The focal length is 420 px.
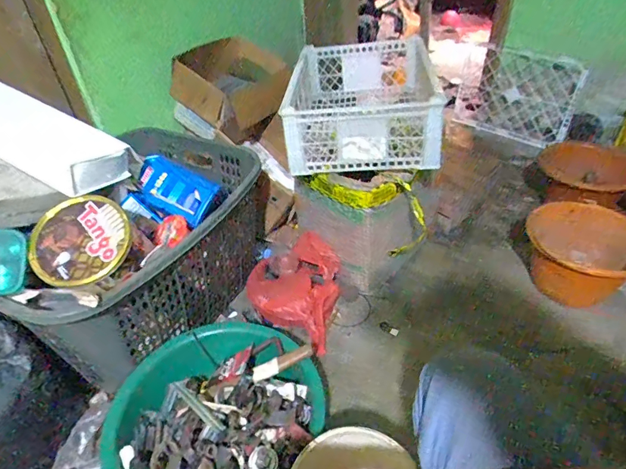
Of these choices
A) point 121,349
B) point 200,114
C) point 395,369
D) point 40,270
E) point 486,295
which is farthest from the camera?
point 200,114

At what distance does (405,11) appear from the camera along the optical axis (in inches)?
100.87

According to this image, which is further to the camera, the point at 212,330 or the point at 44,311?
the point at 212,330

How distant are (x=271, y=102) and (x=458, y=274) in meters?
0.723

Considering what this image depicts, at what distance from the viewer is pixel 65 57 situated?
2.985 ft

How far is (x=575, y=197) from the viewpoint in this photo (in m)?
1.008

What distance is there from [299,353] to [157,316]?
0.269 meters

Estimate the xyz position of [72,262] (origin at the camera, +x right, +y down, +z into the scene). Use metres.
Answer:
(-0.355, 0.041, 0.616)

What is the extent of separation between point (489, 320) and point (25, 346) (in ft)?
3.209

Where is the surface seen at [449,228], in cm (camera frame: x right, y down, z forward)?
(38.2, -1.6, 116.5)

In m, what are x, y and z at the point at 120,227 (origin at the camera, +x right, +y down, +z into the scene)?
(-0.292, -0.010, 0.632)

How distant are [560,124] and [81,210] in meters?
1.362

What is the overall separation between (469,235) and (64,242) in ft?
3.208

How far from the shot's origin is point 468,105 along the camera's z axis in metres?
1.586

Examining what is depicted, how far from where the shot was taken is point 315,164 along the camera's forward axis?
86.8 cm

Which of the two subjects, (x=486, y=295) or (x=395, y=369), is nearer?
(x=395, y=369)

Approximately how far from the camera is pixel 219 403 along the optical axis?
0.693 m

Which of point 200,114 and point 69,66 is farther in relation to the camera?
point 200,114

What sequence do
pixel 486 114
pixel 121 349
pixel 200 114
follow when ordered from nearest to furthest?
pixel 121 349 < pixel 200 114 < pixel 486 114

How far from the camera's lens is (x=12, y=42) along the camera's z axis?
857 millimetres

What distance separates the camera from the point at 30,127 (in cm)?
74.3

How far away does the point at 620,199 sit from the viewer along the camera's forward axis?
97.6 cm

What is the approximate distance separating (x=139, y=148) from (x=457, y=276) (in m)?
0.868
